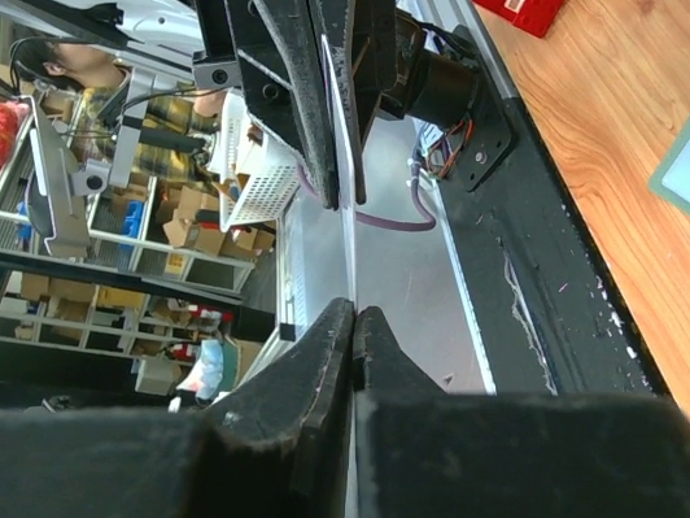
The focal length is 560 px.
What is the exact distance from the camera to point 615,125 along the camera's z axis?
36.4 cm

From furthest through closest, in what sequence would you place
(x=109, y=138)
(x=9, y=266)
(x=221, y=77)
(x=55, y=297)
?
(x=55, y=297)
(x=9, y=266)
(x=109, y=138)
(x=221, y=77)

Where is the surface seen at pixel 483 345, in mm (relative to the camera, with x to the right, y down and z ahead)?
(111, 69, 440)

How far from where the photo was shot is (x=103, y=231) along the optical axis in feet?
14.198

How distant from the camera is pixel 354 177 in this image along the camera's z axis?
6.05 inches

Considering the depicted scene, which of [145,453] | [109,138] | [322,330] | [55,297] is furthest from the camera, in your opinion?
[55,297]

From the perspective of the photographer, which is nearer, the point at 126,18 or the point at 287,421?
the point at 287,421

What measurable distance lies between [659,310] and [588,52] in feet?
0.680

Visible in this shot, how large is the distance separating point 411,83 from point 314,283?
0.407 metres

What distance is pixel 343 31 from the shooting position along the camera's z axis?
0.158m

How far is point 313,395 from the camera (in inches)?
3.31

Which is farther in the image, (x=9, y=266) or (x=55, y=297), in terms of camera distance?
(x=55, y=297)

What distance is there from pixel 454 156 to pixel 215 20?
352mm

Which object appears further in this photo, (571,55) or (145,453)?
(571,55)

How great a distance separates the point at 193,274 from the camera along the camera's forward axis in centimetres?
445.4

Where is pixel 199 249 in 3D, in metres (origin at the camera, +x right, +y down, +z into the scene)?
(-1.116, -0.072, 4.360)

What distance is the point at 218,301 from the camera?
432.2cm

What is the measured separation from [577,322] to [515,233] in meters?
0.100

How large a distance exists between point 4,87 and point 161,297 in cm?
419.6

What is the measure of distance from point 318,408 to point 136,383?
18.070ft

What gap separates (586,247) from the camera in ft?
1.206

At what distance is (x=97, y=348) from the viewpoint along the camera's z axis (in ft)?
16.872

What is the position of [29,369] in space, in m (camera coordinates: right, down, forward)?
(-2.667, 0.931, 4.877)
